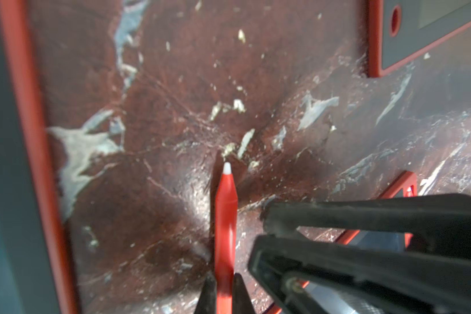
Prompt: Determine, in the wrist camera frame, whether the TCP must shift up or down to point straight at the red stylus seen at (225, 220).
A: up B: down
Response: A

Prompt: Camera distance of the red stylus seen at (225, 220)?
A: 14.1cm B: 24.4cm C: 8.2cm
Response: C

Prompt: Determine the left-right offset of the red stylus seen at (225, 220) from the fingertips. I need it in cm.
Response: Right: 0.1cm

